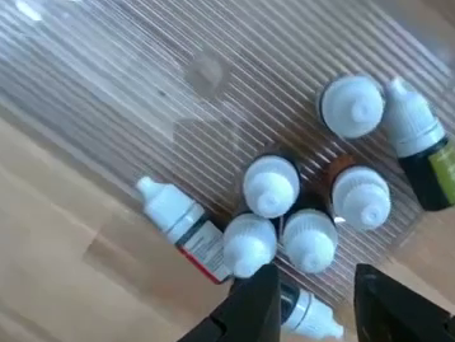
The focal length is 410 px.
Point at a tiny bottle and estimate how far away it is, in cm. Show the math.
Location: (309, 229)
Edges: (282, 232), (337, 232)
Size in the image = 337 - 282 = 55 px
Actual size ≈ 1.8 cm
Depth = focal length * actual size / size in the image = 410 * 1.8 / 55 = 13.4 cm
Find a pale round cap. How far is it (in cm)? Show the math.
Location: (272, 177)
Edges: (271, 155), (271, 218)
Size in the image = 218 - 155 = 63 px
Actual size ≈ 1.9 cm
Depth = focal length * actual size / size in the image = 410 * 1.9 / 63 = 12.4 cm
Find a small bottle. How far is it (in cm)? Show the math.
Location: (177, 214)
Edges: (170, 241), (203, 208)
Size in the image = sqrt((203 - 170)^2 + (241 - 208)^2) = 47 px
Actual size ≈ 1.7 cm
Depth = focal length * actual size / size in the image = 410 * 1.7 / 47 = 14.8 cm
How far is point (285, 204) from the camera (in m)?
0.126
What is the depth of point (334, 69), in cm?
15.1
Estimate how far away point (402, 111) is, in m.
0.139
